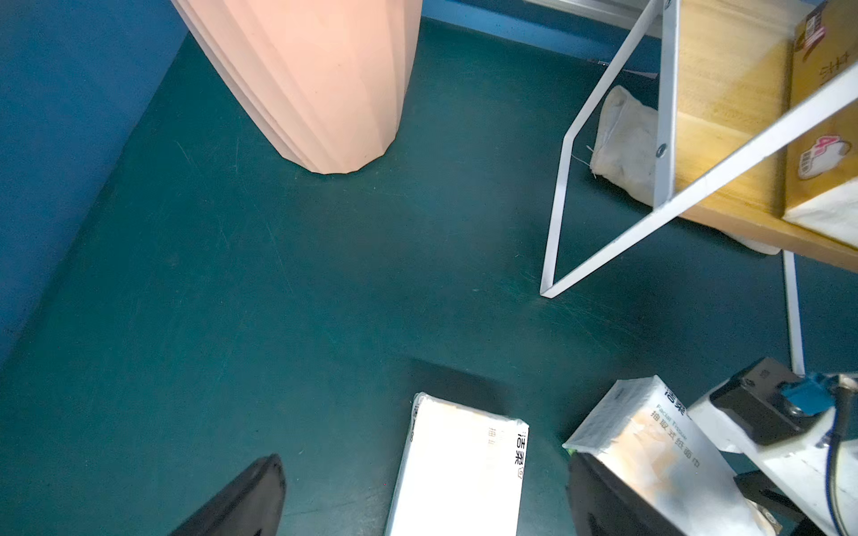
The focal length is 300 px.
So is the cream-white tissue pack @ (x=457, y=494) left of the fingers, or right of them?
Right, no doubt.
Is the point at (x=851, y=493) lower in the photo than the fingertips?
Yes.
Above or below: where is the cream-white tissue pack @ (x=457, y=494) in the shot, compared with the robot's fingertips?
The cream-white tissue pack @ (x=457, y=494) appears below the robot's fingertips in the shot.
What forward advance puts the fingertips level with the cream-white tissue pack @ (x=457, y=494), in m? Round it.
Close to 0.06m.
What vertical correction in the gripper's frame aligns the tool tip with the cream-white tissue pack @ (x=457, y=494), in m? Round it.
It's 0.13m down in the gripper's frame.
